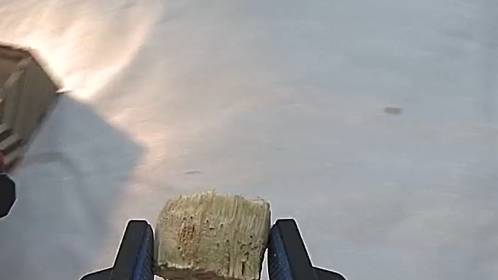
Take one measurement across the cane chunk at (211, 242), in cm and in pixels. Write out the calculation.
Real span ≈ 2.7 cm
Edges: (156, 234), (265, 250)
Apparent span = √((265 − 156)² + (250 − 234)²) = 110 px
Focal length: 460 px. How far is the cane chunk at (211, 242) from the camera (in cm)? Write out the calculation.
Distance = focal length × real span ÷ apparent span = 460 × 2.7 ÷ 110 = 11.3 cm
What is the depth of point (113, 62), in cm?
27.2
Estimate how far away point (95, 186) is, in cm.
22.8
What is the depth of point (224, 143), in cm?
22.0
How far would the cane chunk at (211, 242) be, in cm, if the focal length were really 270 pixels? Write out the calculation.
Distance = focal length × real span ÷ apparent span = 270 × 2.7 ÷ 110 = 6.6 cm
